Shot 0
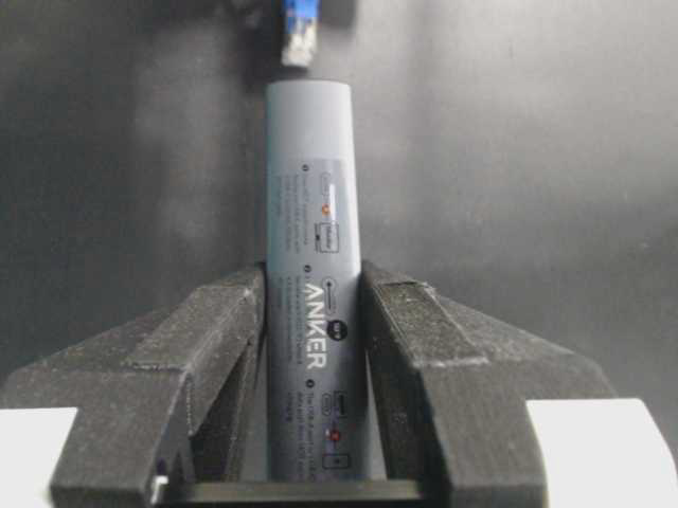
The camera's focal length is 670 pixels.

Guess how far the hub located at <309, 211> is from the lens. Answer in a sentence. The hub located at <309, 211> sits about 153 millimetres away.
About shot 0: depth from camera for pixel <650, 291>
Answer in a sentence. The depth is 256 millimetres.
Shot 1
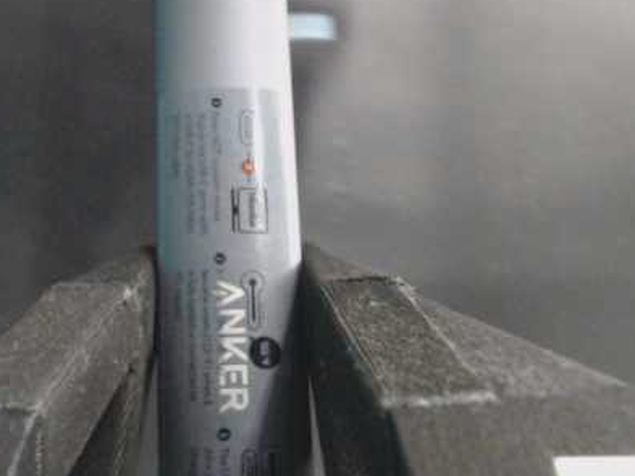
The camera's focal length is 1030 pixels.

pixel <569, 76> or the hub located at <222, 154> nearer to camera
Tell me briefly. The hub located at <222, 154>, by the look of it.
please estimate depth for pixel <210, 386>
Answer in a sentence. Pixel <210, 386> sits about 143 millimetres away.
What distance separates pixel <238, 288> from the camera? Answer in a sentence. It's about 146 millimetres away.
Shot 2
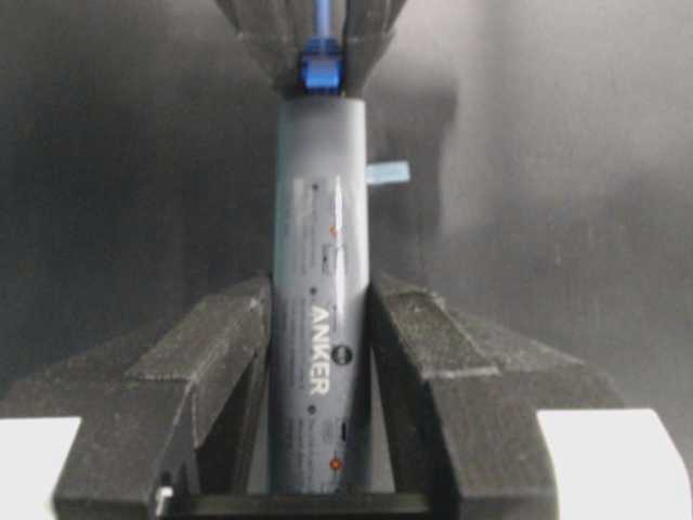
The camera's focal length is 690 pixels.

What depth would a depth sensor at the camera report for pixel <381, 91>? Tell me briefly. 209 millimetres.
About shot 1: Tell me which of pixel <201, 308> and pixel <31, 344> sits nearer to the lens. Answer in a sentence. Pixel <31, 344> is closest.
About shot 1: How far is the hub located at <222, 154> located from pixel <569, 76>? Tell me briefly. Somewhere around 123 millimetres.
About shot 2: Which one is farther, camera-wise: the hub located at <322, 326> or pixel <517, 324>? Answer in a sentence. Pixel <517, 324> is further away.
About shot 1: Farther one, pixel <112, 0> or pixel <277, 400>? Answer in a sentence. Pixel <112, 0> is farther.
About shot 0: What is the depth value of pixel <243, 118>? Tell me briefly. About 246 millimetres from the camera.
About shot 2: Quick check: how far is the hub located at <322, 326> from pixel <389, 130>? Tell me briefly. Somewhere around 84 millimetres.
